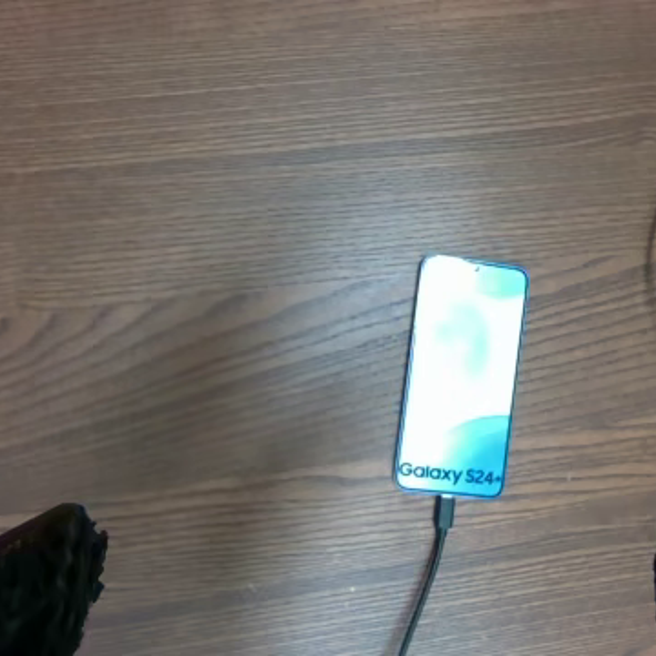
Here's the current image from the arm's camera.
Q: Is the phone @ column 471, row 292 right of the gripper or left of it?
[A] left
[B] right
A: [B]
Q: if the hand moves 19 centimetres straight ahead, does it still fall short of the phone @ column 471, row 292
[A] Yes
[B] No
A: [A]
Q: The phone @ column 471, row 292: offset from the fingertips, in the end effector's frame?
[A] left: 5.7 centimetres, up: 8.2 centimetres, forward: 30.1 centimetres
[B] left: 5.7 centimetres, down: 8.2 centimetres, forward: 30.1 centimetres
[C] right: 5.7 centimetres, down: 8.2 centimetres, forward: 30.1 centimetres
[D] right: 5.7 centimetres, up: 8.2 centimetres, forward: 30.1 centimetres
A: [C]
